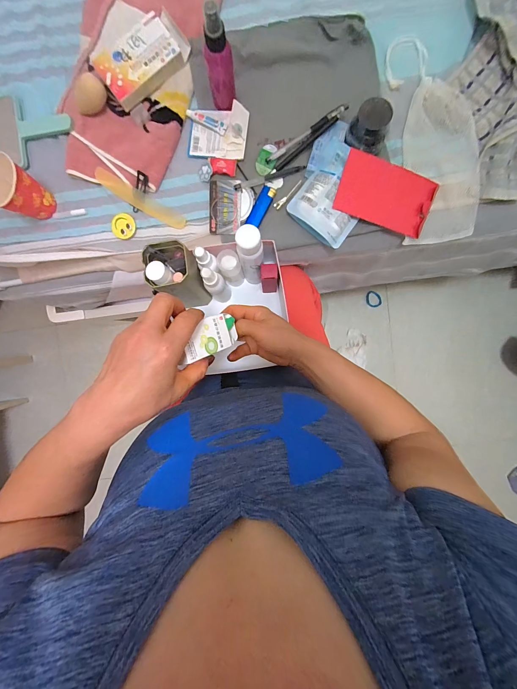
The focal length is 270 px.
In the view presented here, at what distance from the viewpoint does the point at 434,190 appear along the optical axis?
429 mm

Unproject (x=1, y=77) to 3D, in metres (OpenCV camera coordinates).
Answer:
(-0.436, -0.453, 0.452)

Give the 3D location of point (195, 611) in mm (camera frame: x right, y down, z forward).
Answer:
(-37, 157, 156)

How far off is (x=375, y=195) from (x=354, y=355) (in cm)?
58.7

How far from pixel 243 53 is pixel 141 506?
2.092 ft

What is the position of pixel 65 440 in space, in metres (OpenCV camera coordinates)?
(-0.172, 0.085, 0.237)

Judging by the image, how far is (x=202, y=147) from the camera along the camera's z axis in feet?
1.482

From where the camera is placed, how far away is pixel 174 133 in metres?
0.452

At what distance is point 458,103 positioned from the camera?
418 millimetres

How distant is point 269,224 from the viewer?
459 mm

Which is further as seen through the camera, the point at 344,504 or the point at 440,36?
the point at 440,36

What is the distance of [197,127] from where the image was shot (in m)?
0.451

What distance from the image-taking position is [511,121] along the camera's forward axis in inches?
15.99

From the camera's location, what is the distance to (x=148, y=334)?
23.3 cm

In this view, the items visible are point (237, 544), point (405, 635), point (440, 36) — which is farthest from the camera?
point (440, 36)

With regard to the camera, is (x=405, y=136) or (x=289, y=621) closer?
(x=289, y=621)

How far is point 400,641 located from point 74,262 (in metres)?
0.613

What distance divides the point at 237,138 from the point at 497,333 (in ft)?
3.308

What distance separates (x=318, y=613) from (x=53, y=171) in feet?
2.232

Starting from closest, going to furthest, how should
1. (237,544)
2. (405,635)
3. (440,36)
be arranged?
(405,635)
(237,544)
(440,36)

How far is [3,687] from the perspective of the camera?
0.142m

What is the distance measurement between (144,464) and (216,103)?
546 millimetres
